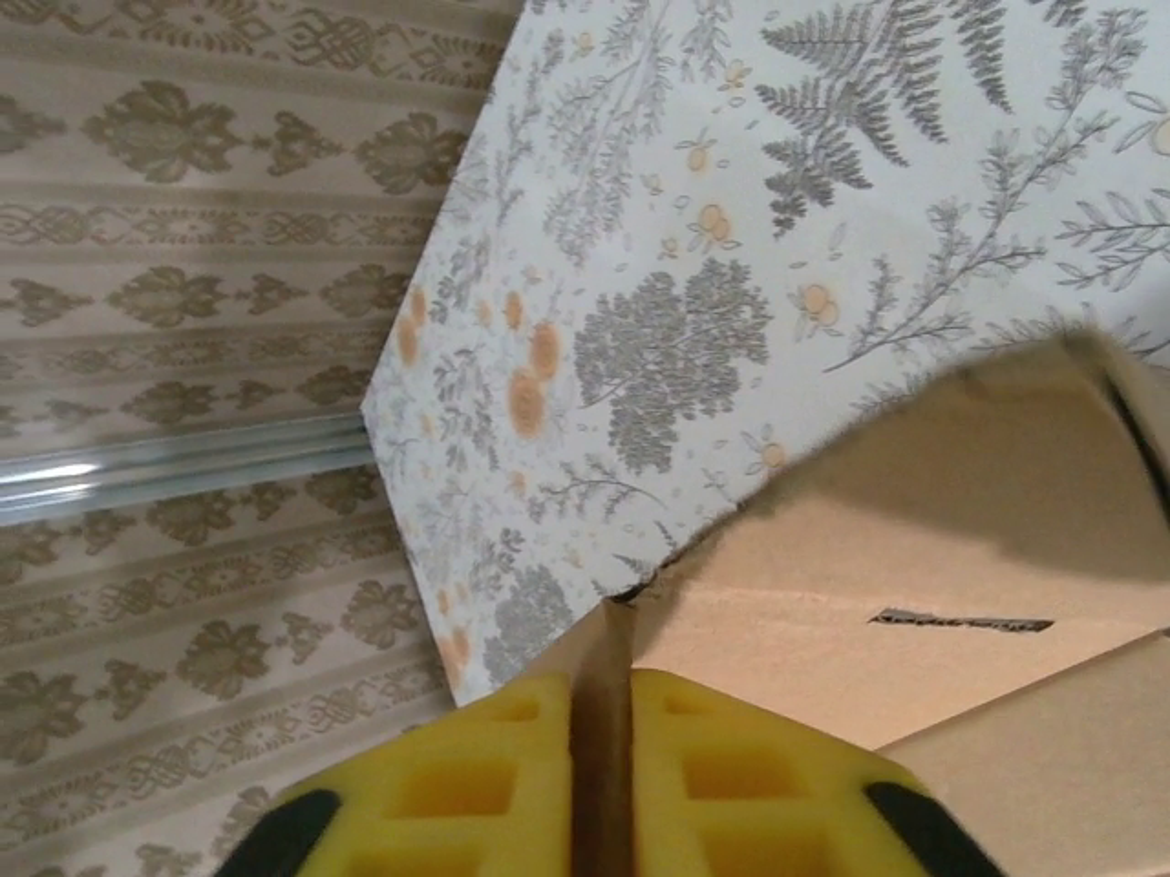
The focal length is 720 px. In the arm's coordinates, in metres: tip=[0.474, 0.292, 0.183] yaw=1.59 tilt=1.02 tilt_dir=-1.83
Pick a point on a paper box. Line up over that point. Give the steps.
Paper box: pixel (940, 594)
Where the gripper would land: (1104, 510)
Offset right in the picture: about -0.020 m
Offset up in the picture: about -0.021 m
Picture right, in the arm's axes = (cos(yaw), sin(yaw)) = (cos(1.59), sin(1.59)) = (-0.019, 1.000)
Picture up, in the arm's axes = (-sin(yaw), cos(yaw)) = (-1.000, -0.019)
Move = offset right * picture right + offset up * picture up = -0.020 * (-0.019, 1.000) + (-0.021) * (-1.000, -0.019) = (0.021, -0.020) m
Goal = tip + move = (0.474, 0.292) + (0.021, -0.020) = (0.495, 0.272) m
Distance to move = sqrt(0.021^2 + (-0.020)^2) = 0.029 m
Already lined up (within 0.02 m)? 0.029 >= 0.02, so no
